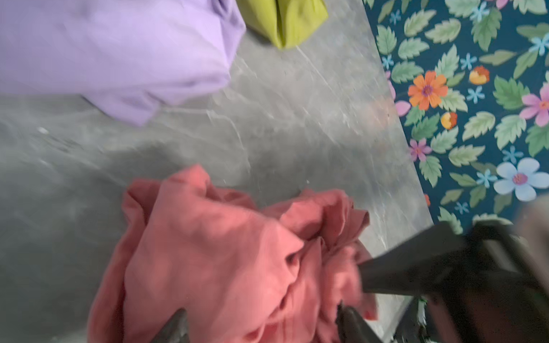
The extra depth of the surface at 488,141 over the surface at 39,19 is 0.461 m.
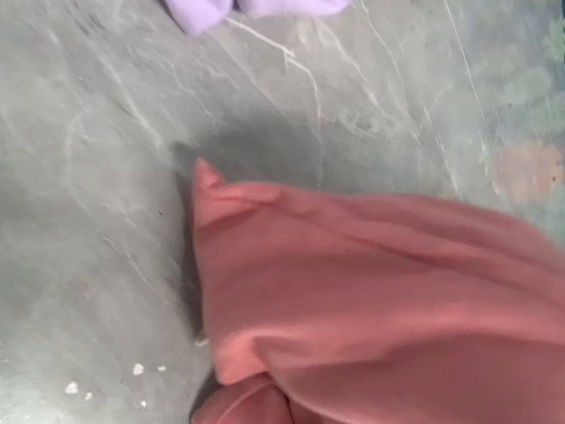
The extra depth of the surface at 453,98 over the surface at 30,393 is 0.294 m.
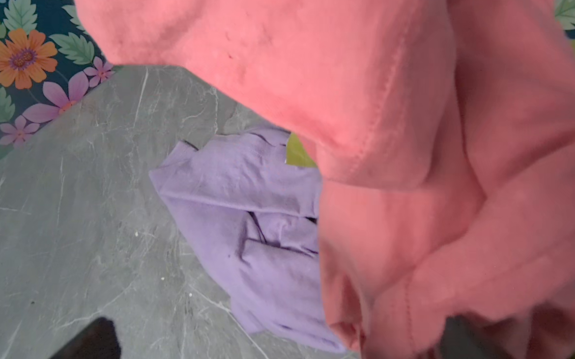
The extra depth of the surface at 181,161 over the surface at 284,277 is 0.138 m.
